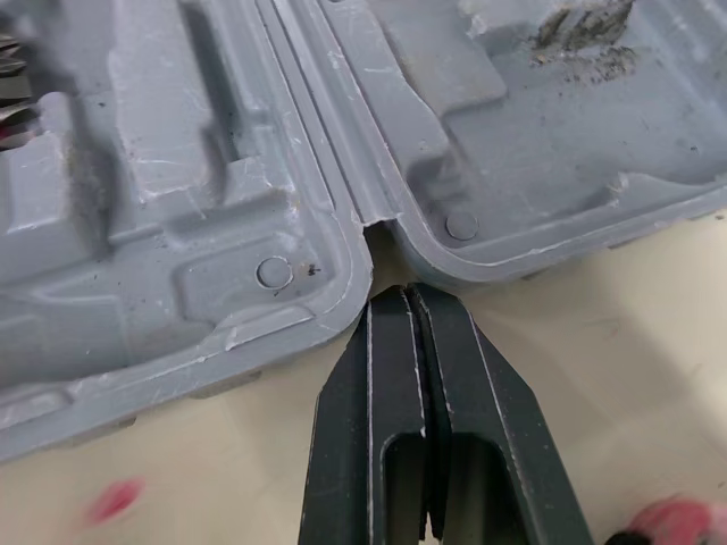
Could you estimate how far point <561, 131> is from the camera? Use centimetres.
Estimated at 12.1 centimetres.
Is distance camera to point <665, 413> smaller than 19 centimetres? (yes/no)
yes
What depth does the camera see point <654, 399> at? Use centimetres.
The depth is 11.2 centimetres.
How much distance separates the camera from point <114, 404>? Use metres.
Its depth is about 0.073 metres.
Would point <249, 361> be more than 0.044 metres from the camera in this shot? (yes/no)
yes
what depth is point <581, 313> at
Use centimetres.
Its depth is about 11.4 centimetres.
